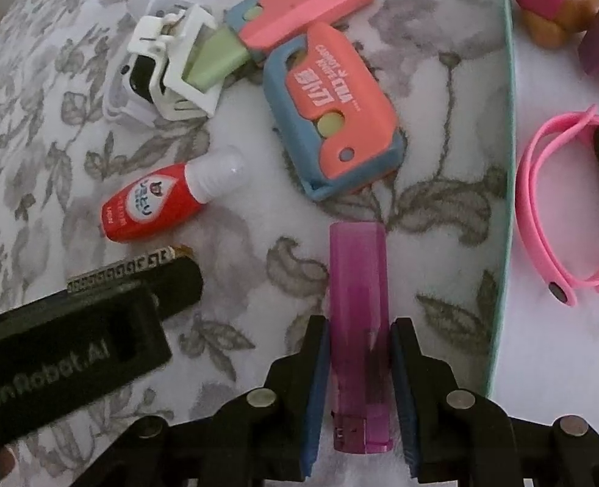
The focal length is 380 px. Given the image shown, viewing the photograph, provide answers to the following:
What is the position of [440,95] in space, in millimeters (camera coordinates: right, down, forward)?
(55, -60, 135)

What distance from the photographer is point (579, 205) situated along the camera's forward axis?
105mm

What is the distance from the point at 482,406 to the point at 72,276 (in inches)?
8.41

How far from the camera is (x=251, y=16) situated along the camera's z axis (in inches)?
6.03

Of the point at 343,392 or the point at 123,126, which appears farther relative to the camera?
the point at 123,126

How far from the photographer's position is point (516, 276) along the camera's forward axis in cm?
11.0

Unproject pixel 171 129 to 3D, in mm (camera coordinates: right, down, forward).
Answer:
(-69, -59, 184)

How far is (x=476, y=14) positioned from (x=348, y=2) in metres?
0.06

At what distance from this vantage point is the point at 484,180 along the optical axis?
0.12 meters

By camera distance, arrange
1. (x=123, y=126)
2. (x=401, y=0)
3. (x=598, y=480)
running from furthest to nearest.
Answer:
(x=123, y=126) > (x=401, y=0) > (x=598, y=480)

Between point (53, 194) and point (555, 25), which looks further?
point (53, 194)

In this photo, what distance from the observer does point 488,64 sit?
0.13 m

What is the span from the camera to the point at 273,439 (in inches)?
2.85

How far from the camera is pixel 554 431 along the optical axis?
0.06m

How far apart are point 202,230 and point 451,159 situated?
107mm

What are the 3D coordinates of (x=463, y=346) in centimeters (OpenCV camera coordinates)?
(5.5, 3.6, 11.6)

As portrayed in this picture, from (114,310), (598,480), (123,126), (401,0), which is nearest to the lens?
(598,480)

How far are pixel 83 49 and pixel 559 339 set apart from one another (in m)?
0.37

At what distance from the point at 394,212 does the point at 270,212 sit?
0.05 meters

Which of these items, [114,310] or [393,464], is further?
[393,464]

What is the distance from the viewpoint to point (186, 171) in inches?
5.89

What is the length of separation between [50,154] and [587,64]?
12.75 inches

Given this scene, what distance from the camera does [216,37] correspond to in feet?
0.52
